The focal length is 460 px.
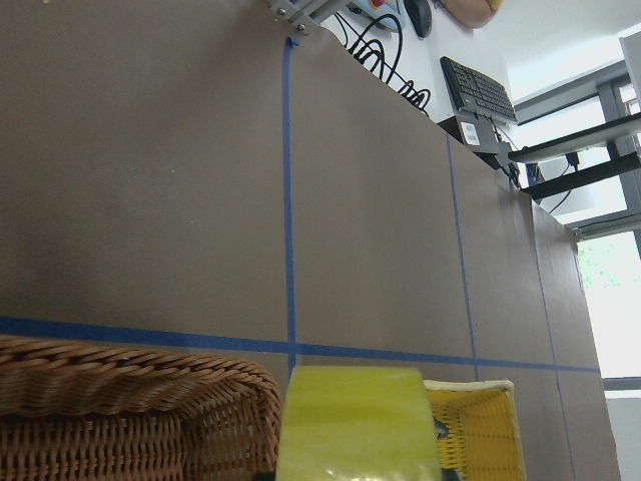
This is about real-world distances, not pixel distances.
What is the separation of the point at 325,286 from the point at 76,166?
26.1cm

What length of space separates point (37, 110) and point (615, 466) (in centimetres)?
146.1

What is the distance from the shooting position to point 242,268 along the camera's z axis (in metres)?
0.413

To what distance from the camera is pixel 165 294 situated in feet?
1.153

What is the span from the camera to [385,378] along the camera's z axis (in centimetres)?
15.3

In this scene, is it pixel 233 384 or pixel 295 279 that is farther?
pixel 295 279

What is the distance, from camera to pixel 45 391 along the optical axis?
0.811 feet

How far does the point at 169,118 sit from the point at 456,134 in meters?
0.749

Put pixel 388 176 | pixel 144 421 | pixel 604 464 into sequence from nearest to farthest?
pixel 144 421 → pixel 388 176 → pixel 604 464

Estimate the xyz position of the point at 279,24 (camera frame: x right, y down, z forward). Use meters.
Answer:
(-0.046, -0.250, 0.533)

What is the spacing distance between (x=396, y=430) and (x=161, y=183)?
0.299 m

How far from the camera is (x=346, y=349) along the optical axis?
1.621 feet

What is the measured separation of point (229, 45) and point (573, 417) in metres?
1.031

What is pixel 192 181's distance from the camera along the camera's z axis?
393mm

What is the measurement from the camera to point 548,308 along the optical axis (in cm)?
105.3

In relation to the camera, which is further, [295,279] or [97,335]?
[295,279]

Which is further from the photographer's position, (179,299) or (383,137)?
(383,137)

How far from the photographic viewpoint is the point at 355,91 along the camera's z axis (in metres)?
0.630

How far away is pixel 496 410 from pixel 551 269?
2.156 ft

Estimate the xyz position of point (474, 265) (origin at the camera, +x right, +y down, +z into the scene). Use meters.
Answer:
(0.263, 0.039, 0.795)

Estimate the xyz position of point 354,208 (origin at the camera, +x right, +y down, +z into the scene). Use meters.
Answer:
(0.041, -0.041, 0.565)

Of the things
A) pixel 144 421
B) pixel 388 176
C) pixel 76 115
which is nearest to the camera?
pixel 144 421

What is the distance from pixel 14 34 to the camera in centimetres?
31.1
